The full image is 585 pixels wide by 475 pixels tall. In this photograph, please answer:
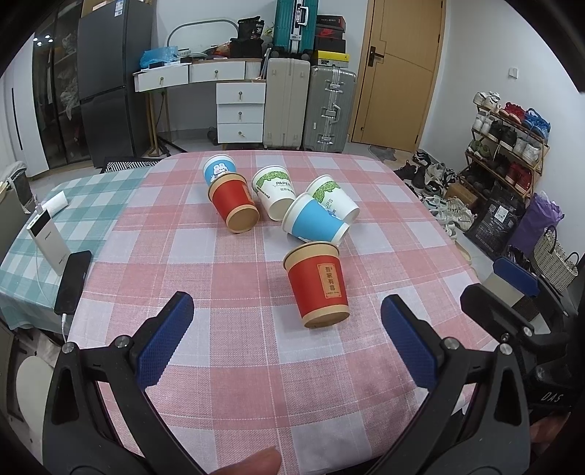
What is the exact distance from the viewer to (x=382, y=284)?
0.32 meters

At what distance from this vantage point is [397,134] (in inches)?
100.76

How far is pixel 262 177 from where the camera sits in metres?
0.41

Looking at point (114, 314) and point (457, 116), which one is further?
point (457, 116)

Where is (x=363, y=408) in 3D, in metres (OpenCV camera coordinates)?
(0.084, 0.195, 0.180)

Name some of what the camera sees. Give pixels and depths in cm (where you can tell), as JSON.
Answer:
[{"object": "red checked tablecloth", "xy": [233, 366], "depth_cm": 21.2}, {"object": "white power bank", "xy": [48, 241]}, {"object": "black phone", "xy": [72, 279]}, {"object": "small blue-and-white cup", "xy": [218, 168], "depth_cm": 41.3}, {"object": "label", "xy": [329, 281], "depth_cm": 24.0}, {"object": "blue cup", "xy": [314, 220], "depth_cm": 32.7}]

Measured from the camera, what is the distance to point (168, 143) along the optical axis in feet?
6.31

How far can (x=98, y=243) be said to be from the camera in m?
0.43

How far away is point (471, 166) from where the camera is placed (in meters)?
1.55

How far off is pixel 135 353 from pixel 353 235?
0.38m

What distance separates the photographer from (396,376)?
0.678 feet

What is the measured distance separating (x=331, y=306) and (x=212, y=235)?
9.16 inches

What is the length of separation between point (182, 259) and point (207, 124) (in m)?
2.20

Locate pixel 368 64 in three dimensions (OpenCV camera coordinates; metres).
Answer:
(0.922, -1.883, 1.902)

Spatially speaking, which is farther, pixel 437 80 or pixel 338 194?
pixel 437 80

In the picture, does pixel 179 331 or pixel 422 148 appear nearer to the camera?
pixel 179 331

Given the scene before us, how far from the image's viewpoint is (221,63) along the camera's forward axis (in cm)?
127.1

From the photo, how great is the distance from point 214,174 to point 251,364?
13.33 inches
